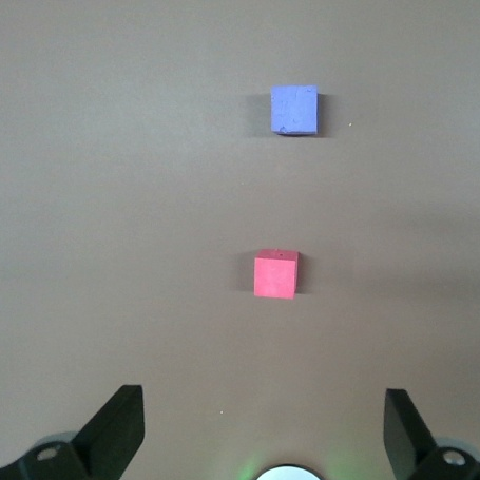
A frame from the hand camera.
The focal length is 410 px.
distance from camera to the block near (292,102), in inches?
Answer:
21.5 in
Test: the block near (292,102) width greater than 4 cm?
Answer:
Yes
